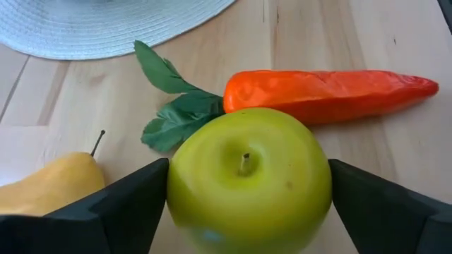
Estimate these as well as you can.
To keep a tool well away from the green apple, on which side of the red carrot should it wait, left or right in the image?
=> right
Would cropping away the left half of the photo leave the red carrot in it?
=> yes
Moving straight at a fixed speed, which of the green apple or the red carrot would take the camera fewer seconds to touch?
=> the green apple
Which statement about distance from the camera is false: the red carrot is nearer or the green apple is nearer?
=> the red carrot is nearer
